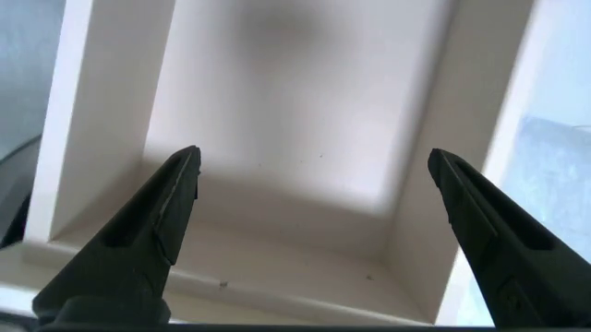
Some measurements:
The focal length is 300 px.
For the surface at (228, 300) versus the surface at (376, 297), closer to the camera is the surface at (228, 300).
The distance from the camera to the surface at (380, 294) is 295 millimetres.
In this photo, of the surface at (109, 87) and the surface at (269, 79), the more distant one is the surface at (269, 79).
